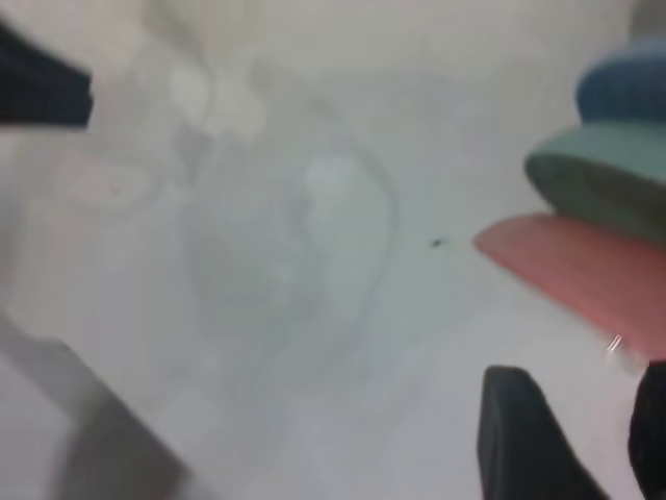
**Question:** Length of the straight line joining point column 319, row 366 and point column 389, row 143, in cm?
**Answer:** Roughly 16.0 centimetres.

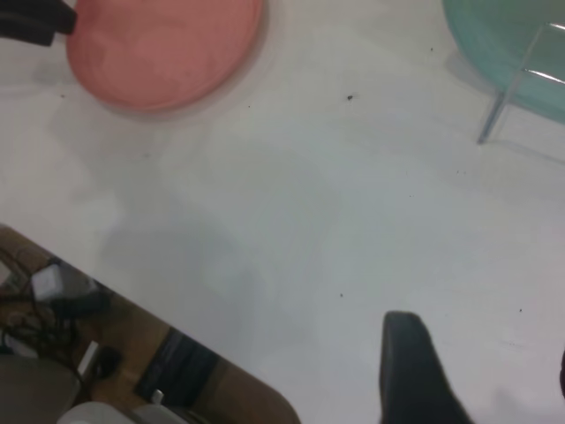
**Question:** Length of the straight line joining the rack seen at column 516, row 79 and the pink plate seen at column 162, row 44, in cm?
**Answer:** Roughly 33.1 centimetres.

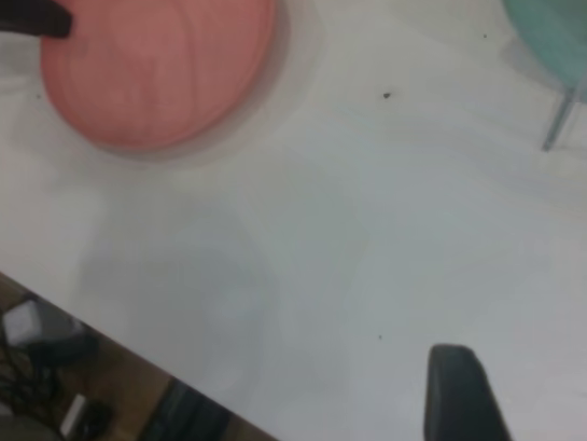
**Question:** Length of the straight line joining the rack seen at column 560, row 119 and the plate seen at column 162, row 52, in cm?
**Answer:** Roughly 30.7 centimetres.

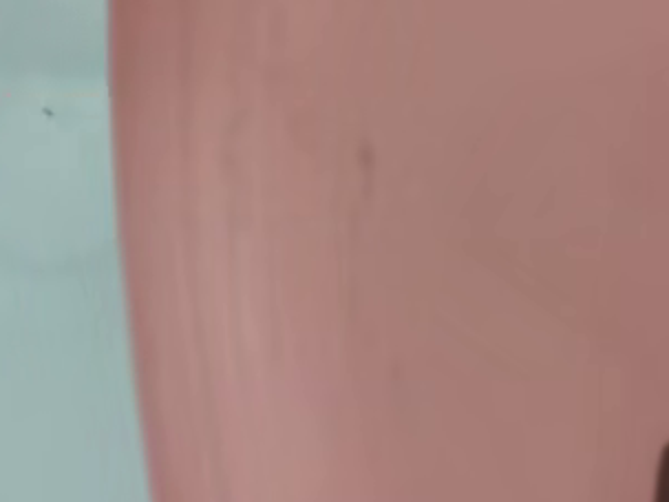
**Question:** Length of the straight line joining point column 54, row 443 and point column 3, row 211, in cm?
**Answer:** Roughly 9.6 centimetres.

